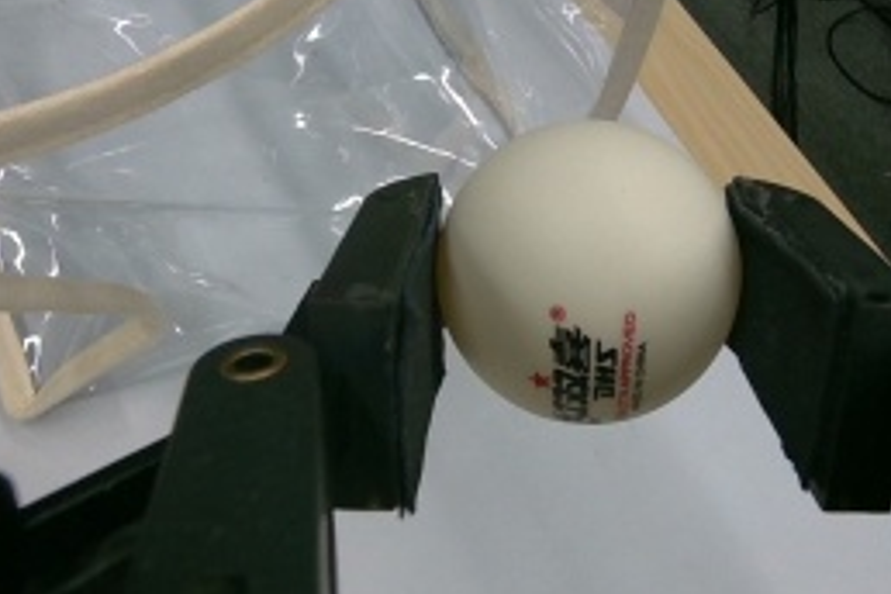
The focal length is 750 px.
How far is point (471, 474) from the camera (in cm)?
29.6
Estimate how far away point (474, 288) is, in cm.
8.7
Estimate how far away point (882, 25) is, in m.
1.657
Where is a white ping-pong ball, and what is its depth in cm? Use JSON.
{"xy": [588, 243], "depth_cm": 8.3}
